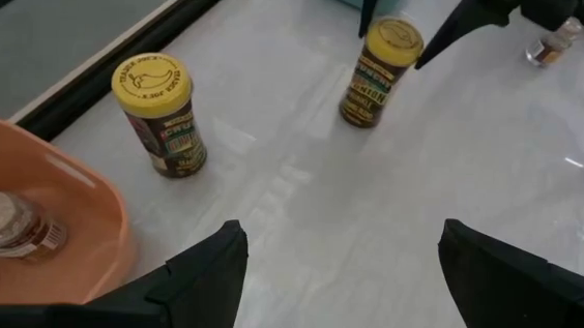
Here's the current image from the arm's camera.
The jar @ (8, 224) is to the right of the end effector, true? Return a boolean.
false
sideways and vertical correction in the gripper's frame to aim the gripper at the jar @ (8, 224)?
left 8.2 in; down 1.8 in
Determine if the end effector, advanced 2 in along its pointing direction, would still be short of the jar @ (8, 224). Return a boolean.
true
